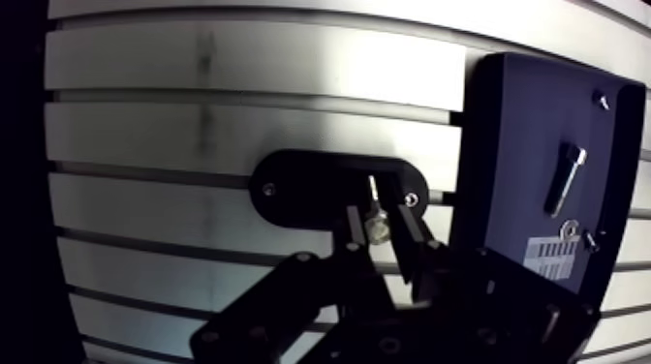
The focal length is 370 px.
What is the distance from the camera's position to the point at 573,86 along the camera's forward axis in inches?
7.62

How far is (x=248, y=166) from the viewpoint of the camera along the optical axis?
215 millimetres

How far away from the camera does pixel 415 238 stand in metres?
0.15

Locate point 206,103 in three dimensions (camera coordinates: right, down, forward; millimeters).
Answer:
(-61, -48, 207)

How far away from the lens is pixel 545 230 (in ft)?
0.72

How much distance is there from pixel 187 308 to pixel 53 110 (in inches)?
6.62

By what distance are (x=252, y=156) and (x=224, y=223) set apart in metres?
0.05

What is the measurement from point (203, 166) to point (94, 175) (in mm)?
82

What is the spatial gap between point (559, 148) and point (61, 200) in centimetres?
34.4

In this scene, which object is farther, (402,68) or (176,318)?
(176,318)

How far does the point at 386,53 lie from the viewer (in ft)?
0.65

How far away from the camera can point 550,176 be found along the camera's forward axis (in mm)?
210

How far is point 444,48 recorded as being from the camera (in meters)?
0.20

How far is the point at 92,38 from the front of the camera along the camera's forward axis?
19.3 cm

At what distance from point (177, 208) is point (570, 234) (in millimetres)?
271

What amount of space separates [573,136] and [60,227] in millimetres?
371

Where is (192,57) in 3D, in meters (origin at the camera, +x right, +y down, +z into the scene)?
(-0.069, -0.074, 0.199)

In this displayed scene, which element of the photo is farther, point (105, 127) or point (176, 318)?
point (176, 318)

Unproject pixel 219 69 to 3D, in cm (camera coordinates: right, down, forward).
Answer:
(-5.2, -6.7, 20.0)

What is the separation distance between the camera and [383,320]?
91 millimetres

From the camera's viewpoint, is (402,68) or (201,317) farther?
(201,317)
